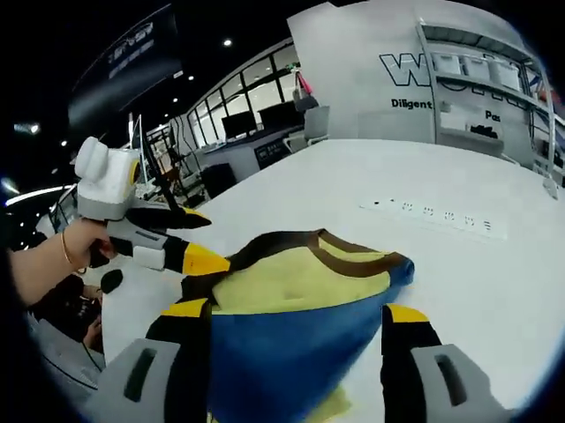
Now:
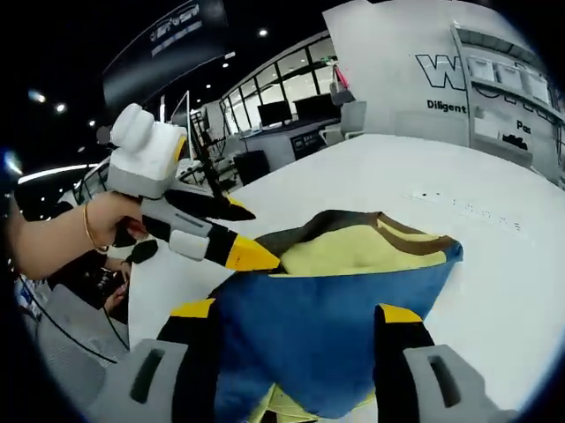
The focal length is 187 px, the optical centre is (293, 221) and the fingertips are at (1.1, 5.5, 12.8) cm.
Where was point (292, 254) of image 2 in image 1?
[225, 285]
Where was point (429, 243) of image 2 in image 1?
[373, 263]
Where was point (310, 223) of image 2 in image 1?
[243, 250]
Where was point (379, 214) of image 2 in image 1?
[321, 232]
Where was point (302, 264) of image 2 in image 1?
[233, 297]
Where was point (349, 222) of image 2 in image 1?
[288, 244]
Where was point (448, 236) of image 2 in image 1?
[397, 253]
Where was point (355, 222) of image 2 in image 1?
[294, 244]
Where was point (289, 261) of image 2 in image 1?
[221, 294]
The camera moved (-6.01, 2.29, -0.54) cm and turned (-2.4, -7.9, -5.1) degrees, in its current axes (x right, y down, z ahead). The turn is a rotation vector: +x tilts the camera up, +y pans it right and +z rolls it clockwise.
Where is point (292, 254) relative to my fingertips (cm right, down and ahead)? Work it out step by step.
Same point in image 1: (225, 285)
Lens distortion: too large to triangulate
Depth: about 24.8 cm
Right of the camera = (x - centre x) * depth / focal length = (292 - 293) * 24.8 / 187 = -0.1 cm
Down from the camera = (y - centre y) * depth / focal length = (254 - 221) * 24.8 / 187 = 4.4 cm
From the fingertips = (right, down, depth) - fingertips = (-0.1, 4.4, 24.8) - (1.1, 5.5, 12.8) = (-1.2, -1.1, 12.0) cm
If I closed now, would that point be between the fingertips? no
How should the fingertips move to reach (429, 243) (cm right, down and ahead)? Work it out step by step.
Same point in image 1: (373, 263)
Lens distortion: too large to triangulate
Depth: about 20.2 cm
Right of the camera: about 18.3 cm
Down from the camera: about 3.1 cm
From the fingertips = (right, down, depth) - fingertips = (18.3, 3.1, 20.2) - (1.1, 5.5, 12.8) = (17.2, -2.4, 7.4) cm
If I closed now, would that point be between the fingertips? no
